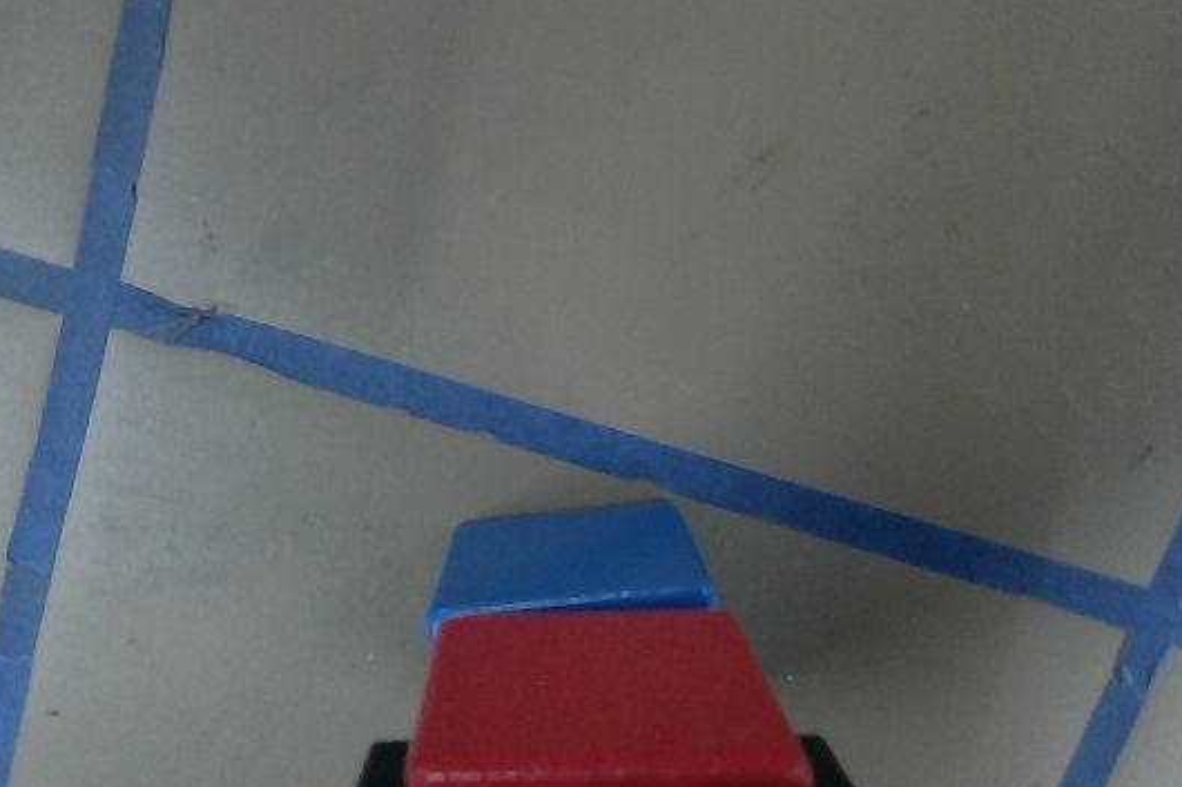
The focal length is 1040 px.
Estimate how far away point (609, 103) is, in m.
0.202
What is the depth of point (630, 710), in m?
0.133
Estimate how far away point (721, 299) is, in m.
0.210
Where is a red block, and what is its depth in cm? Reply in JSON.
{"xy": [609, 776], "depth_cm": 12.2}
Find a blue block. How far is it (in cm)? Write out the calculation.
Pixel: (609, 556)
Opposite edges: (441, 581), (698, 552)
Size in pixels = sqrt((698 - 441)^2 + (581 - 552)^2) = 259 px
True size: about 4.7 cm
Distance = focal length * true size / size in pixels = 1040 * 4.7 / 259 = 18.9 cm
